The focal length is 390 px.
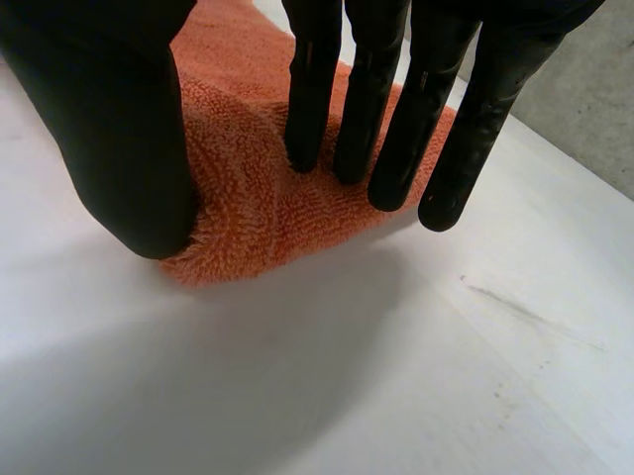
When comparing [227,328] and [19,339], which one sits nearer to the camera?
[19,339]

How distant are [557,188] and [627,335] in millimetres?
213

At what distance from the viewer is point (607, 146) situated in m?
0.55

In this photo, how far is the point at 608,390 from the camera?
6.80 inches

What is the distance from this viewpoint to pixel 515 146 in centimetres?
45.2

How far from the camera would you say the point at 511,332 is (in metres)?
0.17

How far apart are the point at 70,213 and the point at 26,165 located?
2.9cm

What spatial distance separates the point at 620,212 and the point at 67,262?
1.771ft

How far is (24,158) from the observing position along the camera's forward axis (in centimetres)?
13.9

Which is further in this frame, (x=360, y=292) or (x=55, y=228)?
(x=360, y=292)

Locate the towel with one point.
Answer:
(259, 198)

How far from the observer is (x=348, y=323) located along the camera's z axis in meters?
0.14

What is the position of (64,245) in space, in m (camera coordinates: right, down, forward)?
(-0.077, 0.004, 0.120)

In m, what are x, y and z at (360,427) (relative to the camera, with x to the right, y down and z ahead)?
(0.013, 0.054, 0.110)

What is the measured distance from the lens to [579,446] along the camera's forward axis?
0.456 feet

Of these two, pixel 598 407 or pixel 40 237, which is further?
pixel 598 407

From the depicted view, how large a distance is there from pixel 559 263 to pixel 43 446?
277 mm

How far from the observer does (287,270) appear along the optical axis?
5.66 inches
